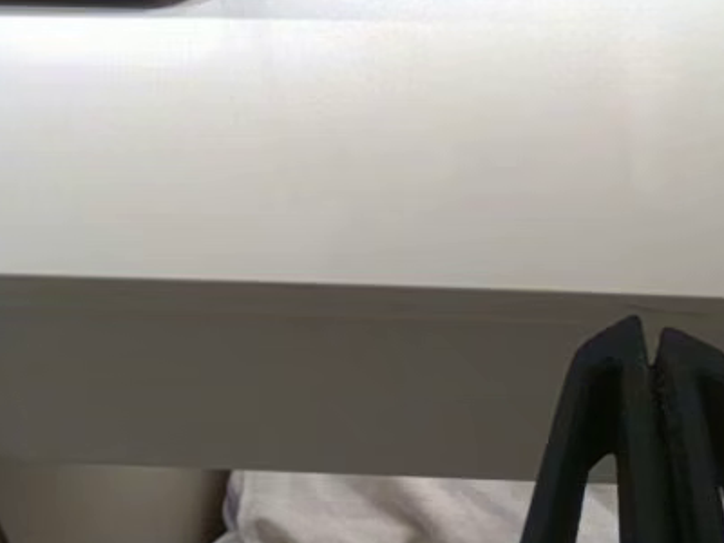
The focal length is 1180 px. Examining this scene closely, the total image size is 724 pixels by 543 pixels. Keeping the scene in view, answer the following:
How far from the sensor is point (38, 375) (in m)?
0.472

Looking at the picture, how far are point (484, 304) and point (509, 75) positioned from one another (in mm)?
160

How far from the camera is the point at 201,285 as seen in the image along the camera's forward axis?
0.427 m

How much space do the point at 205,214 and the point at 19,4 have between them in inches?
9.03

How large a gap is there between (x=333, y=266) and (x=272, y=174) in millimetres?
70

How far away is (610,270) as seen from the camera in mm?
407

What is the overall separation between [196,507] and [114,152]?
13.32 inches

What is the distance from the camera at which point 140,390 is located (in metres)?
0.466

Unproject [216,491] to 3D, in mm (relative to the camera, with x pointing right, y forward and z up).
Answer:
(-96, 807, -149)

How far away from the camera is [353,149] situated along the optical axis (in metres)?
0.491

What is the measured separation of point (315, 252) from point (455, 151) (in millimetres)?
86

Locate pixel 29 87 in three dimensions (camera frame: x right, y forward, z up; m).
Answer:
(-0.142, 0.558, 0.078)

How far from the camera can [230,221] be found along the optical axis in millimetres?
455

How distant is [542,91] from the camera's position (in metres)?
0.518

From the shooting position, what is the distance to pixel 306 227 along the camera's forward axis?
0.448m

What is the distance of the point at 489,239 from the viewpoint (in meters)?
0.429

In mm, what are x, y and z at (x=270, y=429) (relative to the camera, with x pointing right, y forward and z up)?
(-34, 467, -62)
